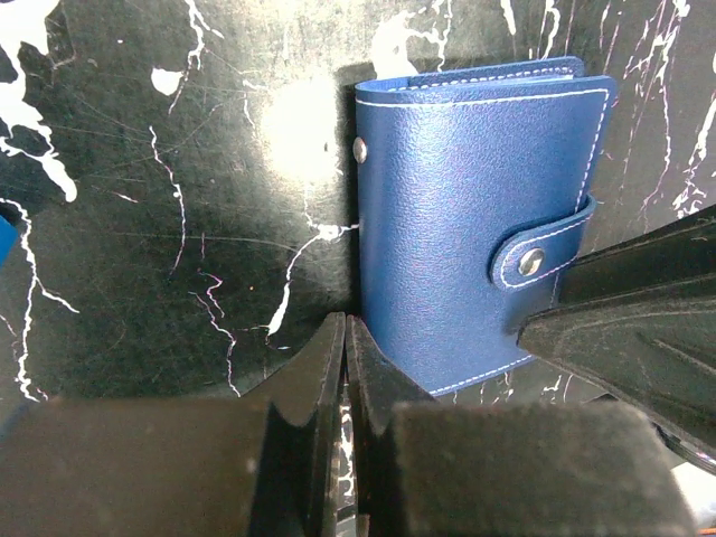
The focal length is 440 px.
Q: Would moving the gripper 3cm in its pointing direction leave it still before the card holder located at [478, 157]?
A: No.
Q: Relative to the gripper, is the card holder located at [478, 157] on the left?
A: No.
